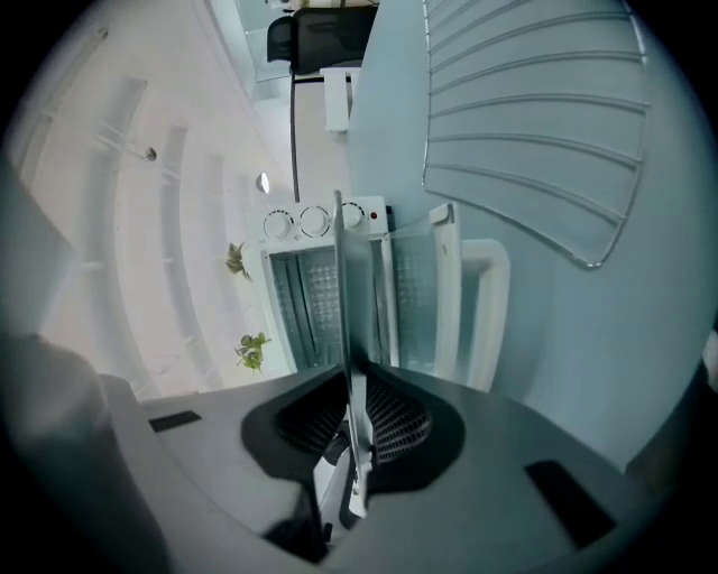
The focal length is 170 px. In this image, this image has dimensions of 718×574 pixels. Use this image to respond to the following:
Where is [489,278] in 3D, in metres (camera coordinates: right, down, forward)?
(0.093, -0.004, 0.105)

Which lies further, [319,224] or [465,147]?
[319,224]

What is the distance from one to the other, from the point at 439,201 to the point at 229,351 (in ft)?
14.361

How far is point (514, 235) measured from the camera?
0.098m

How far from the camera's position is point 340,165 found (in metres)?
0.675

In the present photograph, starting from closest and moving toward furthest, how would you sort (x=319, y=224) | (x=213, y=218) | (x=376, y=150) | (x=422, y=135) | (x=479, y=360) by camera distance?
(x=479, y=360)
(x=422, y=135)
(x=319, y=224)
(x=376, y=150)
(x=213, y=218)

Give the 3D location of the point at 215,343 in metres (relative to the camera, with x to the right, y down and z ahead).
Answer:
(-2.908, 1.190, 2.700)

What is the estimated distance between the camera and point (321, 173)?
26.39 inches

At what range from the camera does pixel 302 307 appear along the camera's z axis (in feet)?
1.607

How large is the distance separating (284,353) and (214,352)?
3.770 m

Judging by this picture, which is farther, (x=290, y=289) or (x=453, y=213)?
(x=290, y=289)

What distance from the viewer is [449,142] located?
0.448 ft

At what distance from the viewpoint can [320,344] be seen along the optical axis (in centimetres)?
54.7

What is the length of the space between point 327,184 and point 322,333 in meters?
0.629

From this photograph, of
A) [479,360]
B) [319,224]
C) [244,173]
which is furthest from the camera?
[244,173]

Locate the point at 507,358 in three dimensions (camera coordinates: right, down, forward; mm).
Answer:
(126, 63, 111)

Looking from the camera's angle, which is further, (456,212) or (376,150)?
(376,150)

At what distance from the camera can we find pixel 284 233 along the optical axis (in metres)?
0.266

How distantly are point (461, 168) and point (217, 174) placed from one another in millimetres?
5100

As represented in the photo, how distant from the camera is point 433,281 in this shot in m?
0.228

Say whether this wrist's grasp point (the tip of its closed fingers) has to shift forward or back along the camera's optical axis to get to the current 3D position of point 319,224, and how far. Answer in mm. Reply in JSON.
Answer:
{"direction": "forward", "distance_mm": 162}

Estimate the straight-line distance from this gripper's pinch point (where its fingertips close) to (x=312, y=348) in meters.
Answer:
0.443

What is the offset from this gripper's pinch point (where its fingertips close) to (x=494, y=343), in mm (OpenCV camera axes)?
(115, -5, 6)

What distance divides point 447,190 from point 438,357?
0.568ft

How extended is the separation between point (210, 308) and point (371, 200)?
3982mm

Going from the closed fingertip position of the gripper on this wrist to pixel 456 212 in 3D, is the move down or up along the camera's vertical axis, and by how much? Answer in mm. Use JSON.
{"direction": "up", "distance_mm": 97}

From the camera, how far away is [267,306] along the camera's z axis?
287 millimetres
